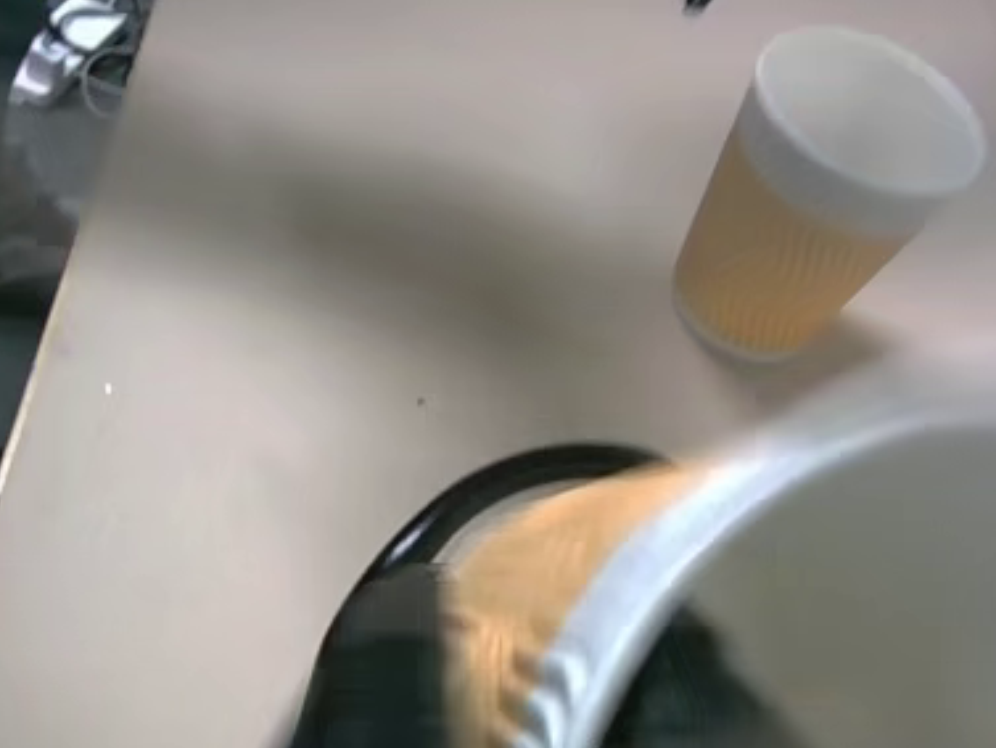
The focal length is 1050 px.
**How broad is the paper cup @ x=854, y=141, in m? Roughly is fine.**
Close to 0.06 metres.

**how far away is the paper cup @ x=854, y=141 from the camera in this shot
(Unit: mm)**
The depth is 305 millimetres.

